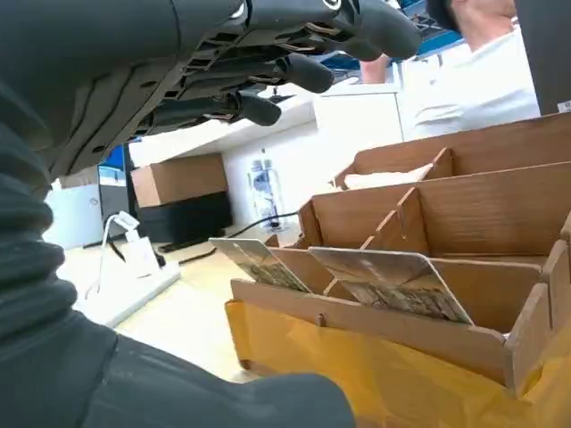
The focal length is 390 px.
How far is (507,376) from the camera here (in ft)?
0.400

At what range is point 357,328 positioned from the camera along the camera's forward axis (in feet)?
0.592

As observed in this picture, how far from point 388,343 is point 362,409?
0.043 metres

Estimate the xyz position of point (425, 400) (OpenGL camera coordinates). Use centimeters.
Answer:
(5.8, -7.8, -15.3)

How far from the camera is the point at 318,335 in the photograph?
0.205 metres

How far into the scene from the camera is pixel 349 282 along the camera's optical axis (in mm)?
164

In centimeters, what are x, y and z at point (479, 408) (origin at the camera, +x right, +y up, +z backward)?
(7.2, -7.3, -13.4)

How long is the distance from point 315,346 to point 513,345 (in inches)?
4.39

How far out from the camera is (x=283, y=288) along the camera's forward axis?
225mm

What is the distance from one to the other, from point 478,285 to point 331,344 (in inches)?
3.17

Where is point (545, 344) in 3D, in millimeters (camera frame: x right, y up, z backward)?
(95, -48, -129)

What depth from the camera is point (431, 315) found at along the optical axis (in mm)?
147

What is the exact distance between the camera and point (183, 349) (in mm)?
356

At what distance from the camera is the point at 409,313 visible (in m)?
0.155

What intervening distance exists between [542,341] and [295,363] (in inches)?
5.41

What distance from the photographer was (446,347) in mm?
142

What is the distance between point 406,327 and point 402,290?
0.072 feet
